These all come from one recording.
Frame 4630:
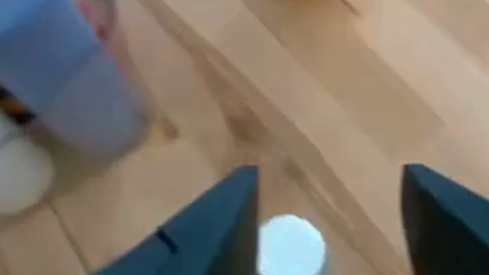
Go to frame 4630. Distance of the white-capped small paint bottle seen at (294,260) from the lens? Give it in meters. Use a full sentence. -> From the lens, the white-capped small paint bottle seen at (294,260) is about 0.191 meters away.
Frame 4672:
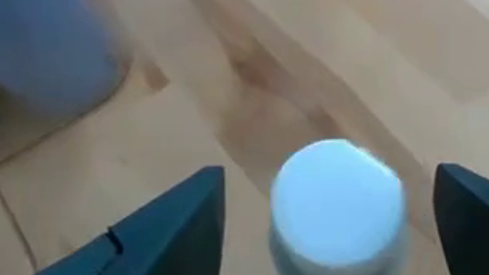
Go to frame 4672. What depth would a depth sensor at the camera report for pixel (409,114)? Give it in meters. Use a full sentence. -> The distance from the camera to pixel (409,114) comes out to 0.213 meters.
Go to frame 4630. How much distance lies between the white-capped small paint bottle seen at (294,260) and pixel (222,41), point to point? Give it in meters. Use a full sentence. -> Measured point to point, the white-capped small paint bottle seen at (294,260) and pixel (222,41) are 0.199 meters apart.
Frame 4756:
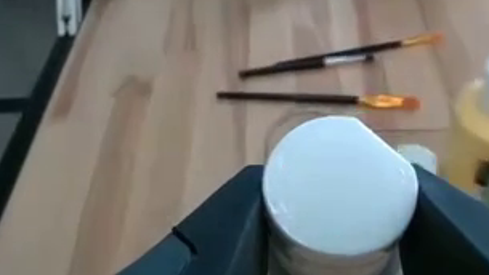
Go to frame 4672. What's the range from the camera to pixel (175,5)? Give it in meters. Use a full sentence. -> The distance from the camera to pixel (175,5) is 0.260 meters.
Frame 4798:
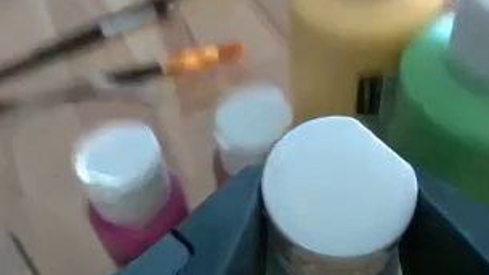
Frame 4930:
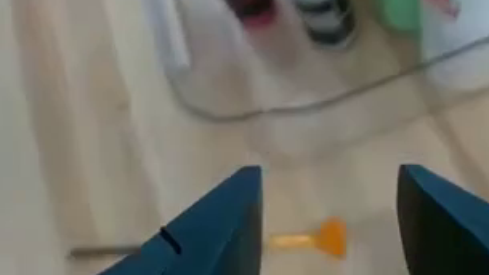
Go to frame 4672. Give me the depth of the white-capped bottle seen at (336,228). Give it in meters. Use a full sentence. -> The camera sees the white-capped bottle seen at (336,228) at a depth of 0.098 meters.
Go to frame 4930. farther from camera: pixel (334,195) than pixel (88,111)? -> No.
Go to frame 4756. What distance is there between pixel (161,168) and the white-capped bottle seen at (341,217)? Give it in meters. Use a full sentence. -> A straight line from pixel (161,168) to the white-capped bottle seen at (341,217) would be 0.359 meters long.
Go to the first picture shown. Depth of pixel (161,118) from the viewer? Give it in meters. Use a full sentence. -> The camera depth at pixel (161,118) is 0.335 meters.
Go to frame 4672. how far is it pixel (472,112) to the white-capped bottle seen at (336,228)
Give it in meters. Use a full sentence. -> The distance of pixel (472,112) from the white-capped bottle seen at (336,228) is about 0.138 meters.
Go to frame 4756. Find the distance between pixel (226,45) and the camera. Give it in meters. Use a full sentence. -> The camera depth at pixel (226,45) is 0.531 meters.
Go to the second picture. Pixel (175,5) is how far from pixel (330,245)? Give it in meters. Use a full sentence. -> The direct distance between pixel (330,245) and pixel (175,5) works out to 0.191 meters.
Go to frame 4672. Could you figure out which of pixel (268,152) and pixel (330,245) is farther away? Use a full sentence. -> Comparing pixel (330,245) and pixel (268,152), the more distant object is pixel (268,152).
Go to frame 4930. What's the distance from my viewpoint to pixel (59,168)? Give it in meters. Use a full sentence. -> From where the picture was taken, pixel (59,168) is about 0.376 meters away.
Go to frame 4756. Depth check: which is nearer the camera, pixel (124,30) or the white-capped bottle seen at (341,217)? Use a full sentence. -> Between the white-capped bottle seen at (341,217) and pixel (124,30), the nearer to the camera turns out to be the white-capped bottle seen at (341,217).
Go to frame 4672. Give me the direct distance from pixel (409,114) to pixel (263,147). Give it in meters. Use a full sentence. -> The direct distance between pixel (409,114) and pixel (263,147) works out to 0.063 meters.
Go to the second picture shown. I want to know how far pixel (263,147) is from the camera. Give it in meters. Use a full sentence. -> In camera coordinates, pixel (263,147) has a depth of 0.219 meters.
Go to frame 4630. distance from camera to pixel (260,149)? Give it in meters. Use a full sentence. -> The camera depth at pixel (260,149) is 0.318 meters.
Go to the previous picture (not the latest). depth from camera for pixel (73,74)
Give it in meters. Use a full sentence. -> Along the camera's viewing axis, pixel (73,74) is 0.347 meters out.
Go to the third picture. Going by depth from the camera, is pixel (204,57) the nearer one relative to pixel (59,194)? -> No.
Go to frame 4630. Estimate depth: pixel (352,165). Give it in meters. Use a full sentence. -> Measured from the camera, pixel (352,165) is 0.306 meters away.
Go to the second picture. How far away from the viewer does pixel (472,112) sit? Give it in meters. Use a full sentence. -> Pixel (472,112) has a depth from the camera of 0.209 meters.
